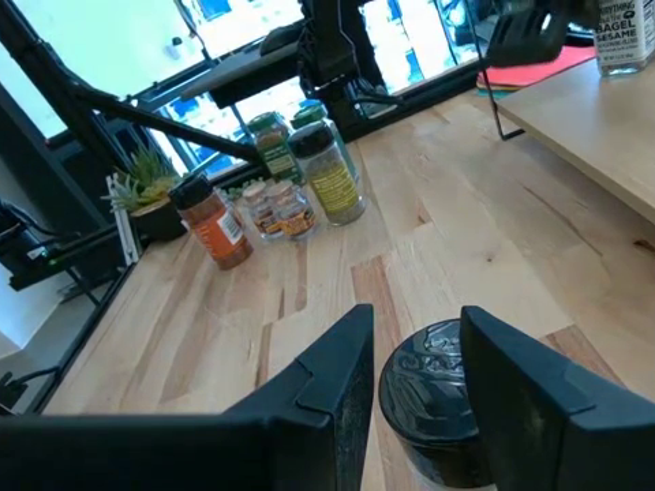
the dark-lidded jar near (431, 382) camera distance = 0.12 meters.
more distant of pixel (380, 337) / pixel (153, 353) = Pixel (153, 353).
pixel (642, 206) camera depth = 0.24 meters.
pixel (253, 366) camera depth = 0.35 meters.
